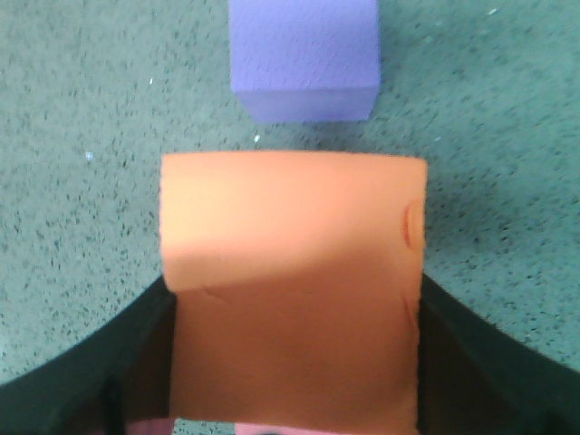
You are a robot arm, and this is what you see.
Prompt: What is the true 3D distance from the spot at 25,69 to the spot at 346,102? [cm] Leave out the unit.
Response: 18.8

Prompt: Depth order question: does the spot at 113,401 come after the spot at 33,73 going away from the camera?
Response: no

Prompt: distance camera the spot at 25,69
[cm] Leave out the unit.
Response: 25.6

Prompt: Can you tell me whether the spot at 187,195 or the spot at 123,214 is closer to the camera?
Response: spot at 187,195

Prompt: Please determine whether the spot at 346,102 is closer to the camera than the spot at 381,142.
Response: yes

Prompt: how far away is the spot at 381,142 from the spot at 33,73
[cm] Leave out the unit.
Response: 20.0

